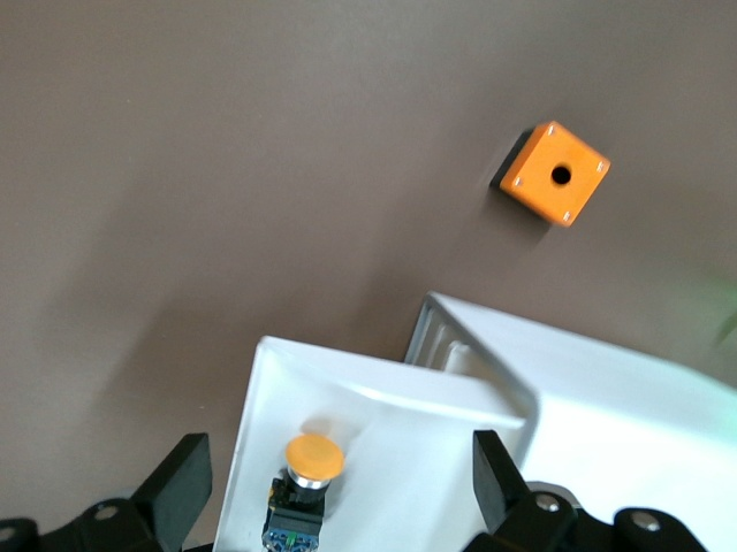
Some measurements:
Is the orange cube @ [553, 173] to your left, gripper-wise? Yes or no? No
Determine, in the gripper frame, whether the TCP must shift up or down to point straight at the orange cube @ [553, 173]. Up
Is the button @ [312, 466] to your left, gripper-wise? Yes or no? Yes
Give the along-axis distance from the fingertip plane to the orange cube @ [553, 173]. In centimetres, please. About 29.3 cm
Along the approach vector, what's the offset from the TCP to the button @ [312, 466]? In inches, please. About 4.5 in
